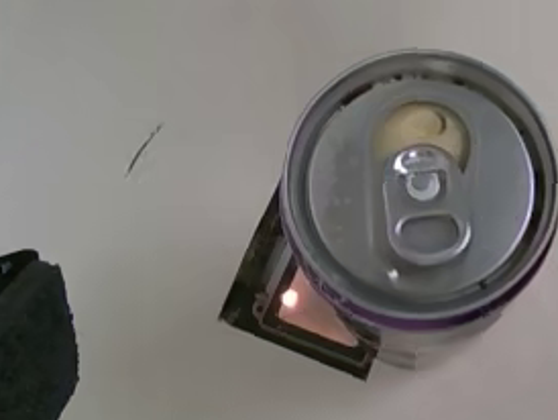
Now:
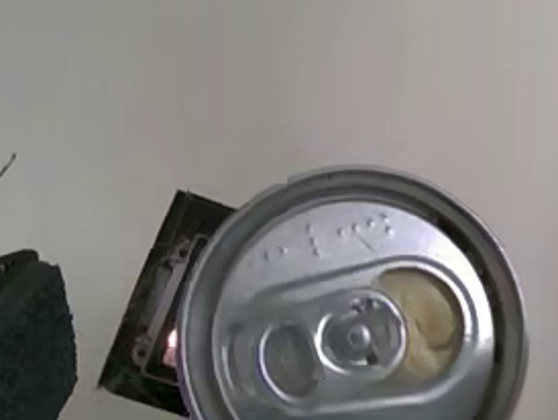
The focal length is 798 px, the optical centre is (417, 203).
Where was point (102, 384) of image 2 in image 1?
[223, 317]
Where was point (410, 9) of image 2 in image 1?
[502, 2]
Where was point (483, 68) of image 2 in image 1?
out of view
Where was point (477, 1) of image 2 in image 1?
out of view
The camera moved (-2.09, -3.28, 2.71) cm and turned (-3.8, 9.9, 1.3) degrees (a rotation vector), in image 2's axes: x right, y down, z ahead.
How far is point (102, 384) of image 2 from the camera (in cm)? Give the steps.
Match in image 1: (223, 317)
Lens distortion: small
With the camera's turn undone = (223, 317) rotated by (3.8, -9.9, -1.3) degrees = (73, 275)
Disparity in y = 275 - 384 = -109 px
Pixels from centre = 275 - 203 = 72 px
Depth = (focal length × move down - pixels from centre × move ahead) / disparity = (798 × (-3.28) - 72 × 2.71) / (-109) = (-2617.44 - 195.12) / (-109) = -2812.56 / (-109) = 25.8 cm
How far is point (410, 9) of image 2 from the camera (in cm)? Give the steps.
Match in image 1: (502, 2)
Lens distortion: small
With the camera's turn undone = (502, 2) rotated by (3.8, -9.9, -1.3) degrees = (359, -55)
Disparity in y = -55 - 9 = -64 px
Pixels from centre = -55 - 203 = -258 px
Depth = (focal length × move down - pixels from centre × move ahead) / disparity = (798 × (-3.28) - (-258) × 2.71) / (-64) = (-2617.44 - (-699.18)) / (-64) = -1918.26 / (-64) = 30.0 cm
